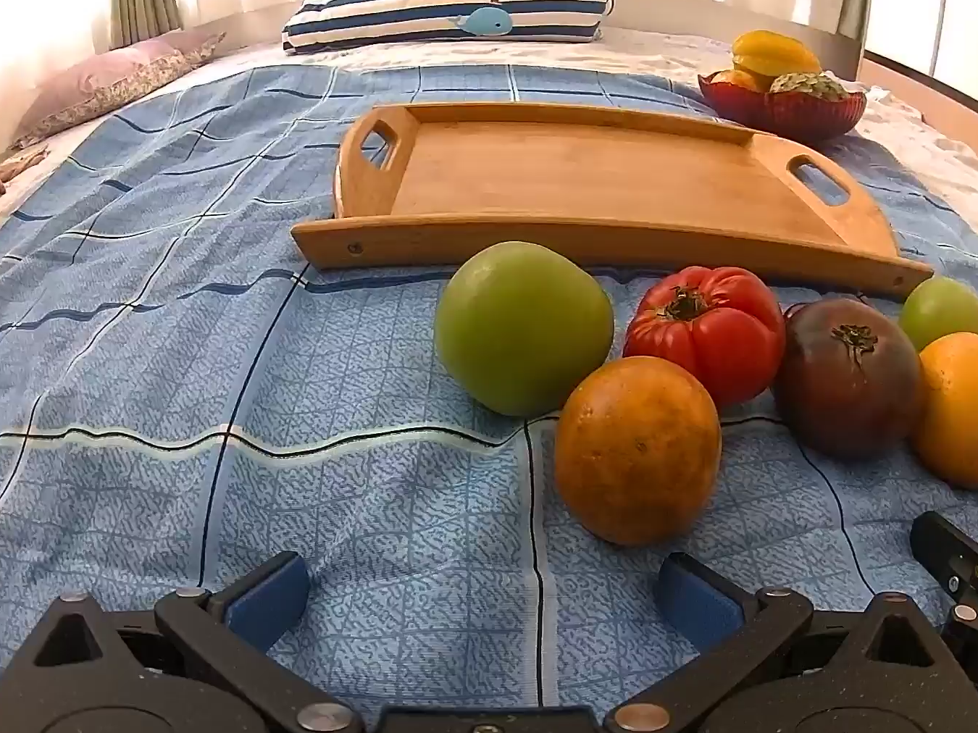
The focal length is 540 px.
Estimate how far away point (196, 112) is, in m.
0.505
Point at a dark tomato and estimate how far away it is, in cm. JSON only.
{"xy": [848, 376], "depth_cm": 15.6}
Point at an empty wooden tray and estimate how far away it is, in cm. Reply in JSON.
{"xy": [605, 184], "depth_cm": 32.2}
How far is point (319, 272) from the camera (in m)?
0.254
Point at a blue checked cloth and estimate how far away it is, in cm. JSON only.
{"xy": [164, 408], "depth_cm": 18.0}
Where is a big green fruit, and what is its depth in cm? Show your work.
Position in the image: (522, 329)
Edge pixels: (461, 387), (578, 266)
Size in pixels = √((578 − 461)² + (387 − 266)²) = 168 px
True size ≈ 5.5 cm
Distance from the camera = focal length × true size / size in pixels = 540 × 5.5 / 168 = 17.7 cm
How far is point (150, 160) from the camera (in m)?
0.402
